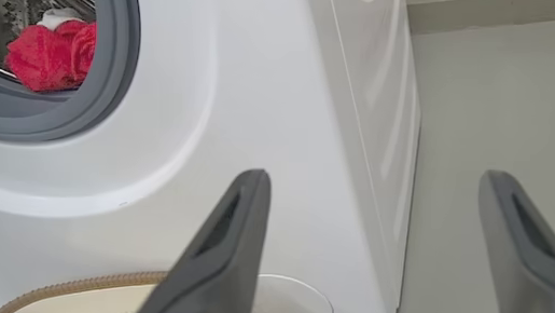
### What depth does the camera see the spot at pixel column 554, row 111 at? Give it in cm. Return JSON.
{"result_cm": 77.2}

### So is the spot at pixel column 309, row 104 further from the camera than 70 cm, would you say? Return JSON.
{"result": false}

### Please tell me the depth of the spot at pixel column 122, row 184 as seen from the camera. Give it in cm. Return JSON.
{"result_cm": 52.5}

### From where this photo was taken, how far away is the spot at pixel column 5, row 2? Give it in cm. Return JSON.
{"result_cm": 64.5}

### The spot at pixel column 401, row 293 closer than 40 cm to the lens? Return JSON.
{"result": false}

